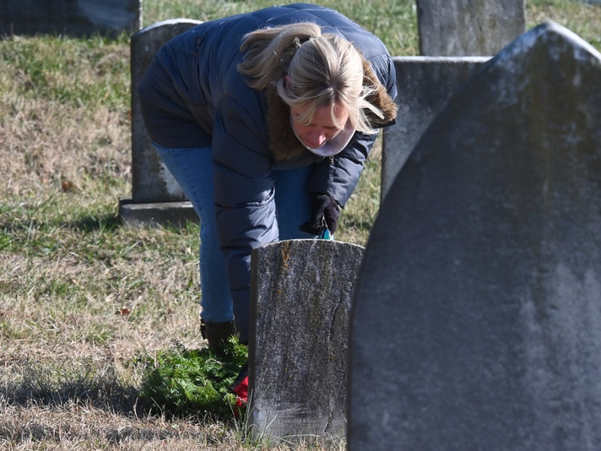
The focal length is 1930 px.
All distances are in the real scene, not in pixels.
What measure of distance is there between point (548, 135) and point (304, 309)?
2729 mm

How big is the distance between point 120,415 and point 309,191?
1.02 meters

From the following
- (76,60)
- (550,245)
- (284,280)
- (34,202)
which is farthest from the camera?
(76,60)

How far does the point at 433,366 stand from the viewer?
3443mm

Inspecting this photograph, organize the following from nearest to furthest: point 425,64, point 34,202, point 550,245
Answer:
point 550,245, point 425,64, point 34,202

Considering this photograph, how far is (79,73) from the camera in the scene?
14081 mm

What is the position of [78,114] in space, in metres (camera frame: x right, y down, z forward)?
(-1.55, -0.77, 13.47)

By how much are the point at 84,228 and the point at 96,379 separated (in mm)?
4050

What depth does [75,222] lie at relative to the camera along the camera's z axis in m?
11.3

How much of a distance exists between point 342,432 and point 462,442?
9.35 feet

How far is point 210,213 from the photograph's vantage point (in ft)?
22.4

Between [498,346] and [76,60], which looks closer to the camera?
[498,346]

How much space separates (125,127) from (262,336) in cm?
774

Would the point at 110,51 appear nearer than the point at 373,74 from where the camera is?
No

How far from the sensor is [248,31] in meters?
6.24

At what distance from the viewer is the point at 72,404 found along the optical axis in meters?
6.56

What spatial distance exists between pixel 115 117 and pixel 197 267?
3.75m

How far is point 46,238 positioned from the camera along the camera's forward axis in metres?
10.9

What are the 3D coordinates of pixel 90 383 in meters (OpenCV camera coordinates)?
(-0.77, 0.58, 7.11)

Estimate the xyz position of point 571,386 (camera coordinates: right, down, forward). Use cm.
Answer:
(49, 29, 345)

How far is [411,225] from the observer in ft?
11.0

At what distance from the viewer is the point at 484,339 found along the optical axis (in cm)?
342

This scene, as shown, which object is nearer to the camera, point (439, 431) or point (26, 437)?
point (439, 431)
